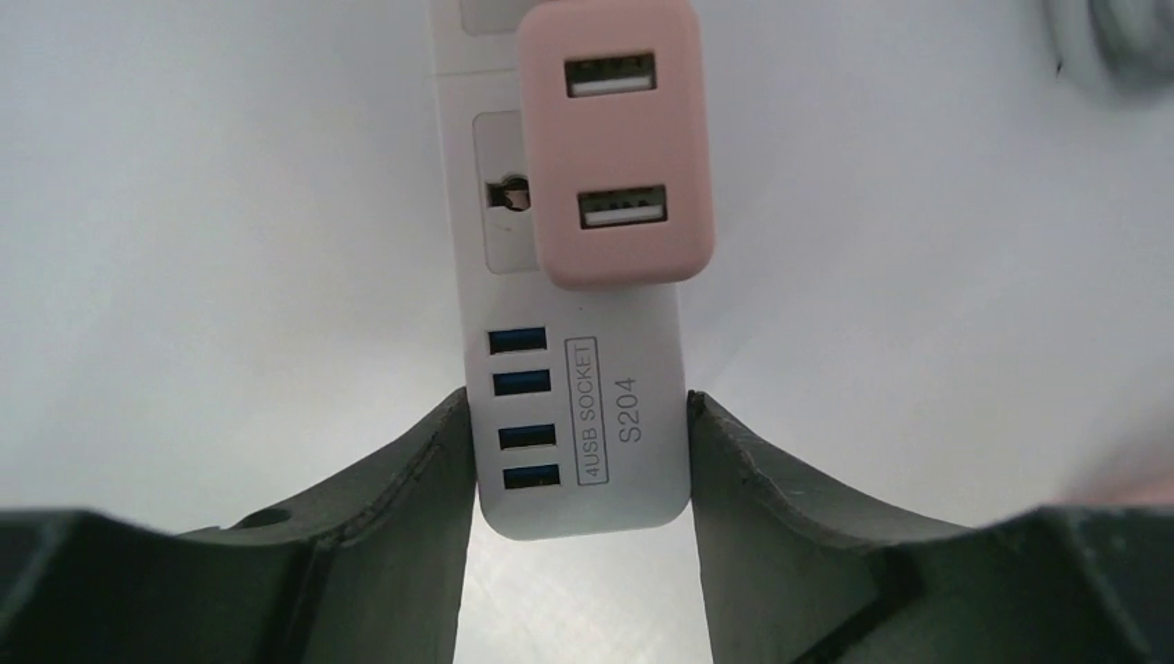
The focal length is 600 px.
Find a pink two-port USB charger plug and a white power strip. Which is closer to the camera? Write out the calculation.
Pink two-port USB charger plug: at (616, 139), depth ≈ 9.7 cm
White power strip: at (630, 457), depth ≈ 12.8 cm
Depths: 9.7 < 12.8
Closer: pink two-port USB charger plug
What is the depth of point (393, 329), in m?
0.17
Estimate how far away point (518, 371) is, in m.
0.12
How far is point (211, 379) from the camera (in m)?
0.17
